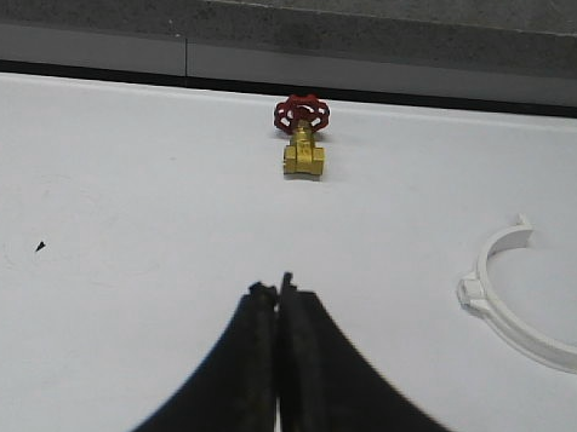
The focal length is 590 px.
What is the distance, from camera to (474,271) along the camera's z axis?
45.1 cm

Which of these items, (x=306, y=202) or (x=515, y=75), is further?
(x=515, y=75)

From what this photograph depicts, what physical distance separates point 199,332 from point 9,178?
0.215 meters

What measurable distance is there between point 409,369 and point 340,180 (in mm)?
191

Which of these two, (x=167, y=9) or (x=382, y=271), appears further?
(x=167, y=9)

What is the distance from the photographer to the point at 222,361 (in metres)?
0.096

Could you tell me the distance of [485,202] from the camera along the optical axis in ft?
1.744

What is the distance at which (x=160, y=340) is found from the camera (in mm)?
387

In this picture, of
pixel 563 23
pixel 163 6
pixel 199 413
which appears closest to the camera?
pixel 199 413

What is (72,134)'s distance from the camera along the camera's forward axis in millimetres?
529

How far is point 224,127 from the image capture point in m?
0.566

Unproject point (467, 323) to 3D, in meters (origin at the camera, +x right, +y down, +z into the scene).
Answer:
(0.127, 0.077, 0.431)

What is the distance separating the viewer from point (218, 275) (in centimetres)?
43.4

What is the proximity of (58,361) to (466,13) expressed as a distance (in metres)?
0.469

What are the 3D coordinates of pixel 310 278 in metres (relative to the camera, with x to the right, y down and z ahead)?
(0.017, 0.047, 0.443)

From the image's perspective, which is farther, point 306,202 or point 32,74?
point 32,74

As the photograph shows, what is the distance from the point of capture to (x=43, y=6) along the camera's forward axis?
1.781 feet

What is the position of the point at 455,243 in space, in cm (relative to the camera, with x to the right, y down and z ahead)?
(13.6, 2.3, 49.0)

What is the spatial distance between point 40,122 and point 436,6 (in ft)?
1.265

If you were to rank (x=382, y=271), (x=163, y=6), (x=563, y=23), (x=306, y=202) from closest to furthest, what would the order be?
(x=382, y=271)
(x=306, y=202)
(x=163, y=6)
(x=563, y=23)

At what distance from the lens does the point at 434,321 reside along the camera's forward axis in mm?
428

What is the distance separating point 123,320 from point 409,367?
191mm

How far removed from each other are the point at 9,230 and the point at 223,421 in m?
0.414
